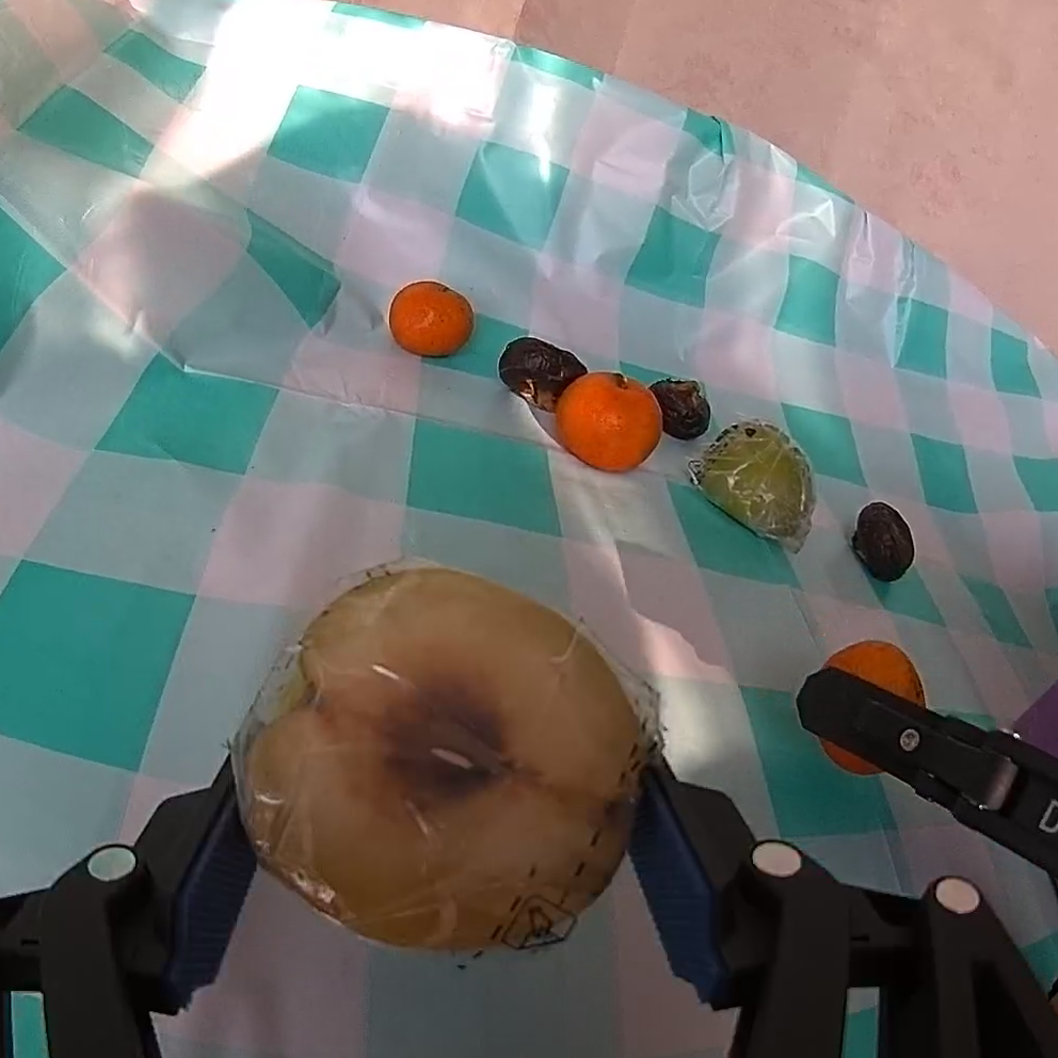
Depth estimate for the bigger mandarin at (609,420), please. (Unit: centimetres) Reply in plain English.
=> Seen from the camera, the bigger mandarin at (609,420) lies at a depth of 25.4 centimetres.
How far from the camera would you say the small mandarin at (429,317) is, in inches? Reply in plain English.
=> The range from the camera to the small mandarin at (429,317) is 11.5 inches.
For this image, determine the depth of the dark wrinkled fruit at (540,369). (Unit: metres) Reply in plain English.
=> From the viewpoint of this photo, the dark wrinkled fruit at (540,369) is 0.279 metres away.
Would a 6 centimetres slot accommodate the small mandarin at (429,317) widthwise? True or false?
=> true
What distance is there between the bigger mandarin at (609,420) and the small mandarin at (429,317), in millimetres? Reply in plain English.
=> The vector from the bigger mandarin at (609,420) to the small mandarin at (429,317) has a length of 101 millimetres.
